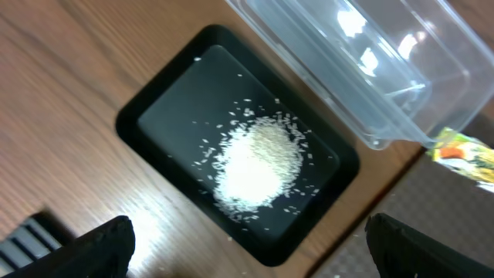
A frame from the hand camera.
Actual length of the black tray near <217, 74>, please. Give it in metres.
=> Judging from the image, the black tray near <217, 74> is about 0.293 metres long.
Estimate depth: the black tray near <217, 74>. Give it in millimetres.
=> The distance from the camera to the black tray near <217, 74> is 348 millimetres.
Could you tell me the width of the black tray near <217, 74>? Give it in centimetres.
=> The black tray near <217, 74> is approximately 20.5 centimetres in width.
